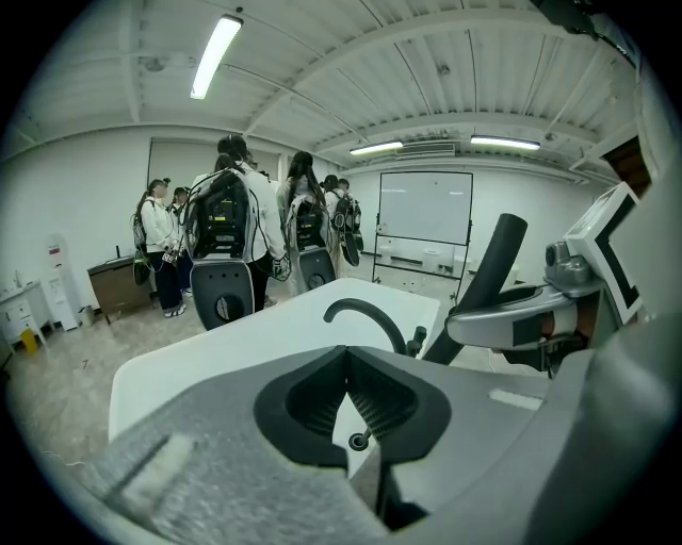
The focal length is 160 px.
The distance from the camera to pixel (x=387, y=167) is 135 inches.
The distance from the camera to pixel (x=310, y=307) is 33 inches.
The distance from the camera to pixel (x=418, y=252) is 140 inches.
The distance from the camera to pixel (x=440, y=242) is 70 inches.
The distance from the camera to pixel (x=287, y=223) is 44 inches.
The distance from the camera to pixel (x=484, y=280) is 4 inches.
